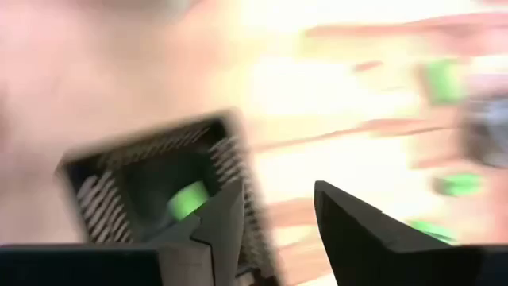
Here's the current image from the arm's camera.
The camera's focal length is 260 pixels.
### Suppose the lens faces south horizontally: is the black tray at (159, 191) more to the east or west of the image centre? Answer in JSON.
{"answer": "east"}

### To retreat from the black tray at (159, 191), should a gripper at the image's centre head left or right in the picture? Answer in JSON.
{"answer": "right"}

